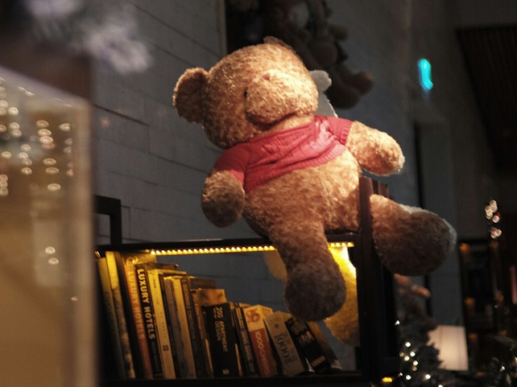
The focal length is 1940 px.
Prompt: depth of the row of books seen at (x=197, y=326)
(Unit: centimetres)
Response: 404.8 cm

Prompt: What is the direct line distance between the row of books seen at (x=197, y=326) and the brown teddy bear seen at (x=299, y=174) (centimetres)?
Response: 38.1 cm

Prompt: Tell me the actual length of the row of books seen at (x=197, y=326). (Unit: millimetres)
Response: 501 mm

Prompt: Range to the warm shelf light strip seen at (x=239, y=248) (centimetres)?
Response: 413.8 cm

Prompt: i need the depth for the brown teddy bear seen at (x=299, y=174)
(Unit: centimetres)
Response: 403.9 cm

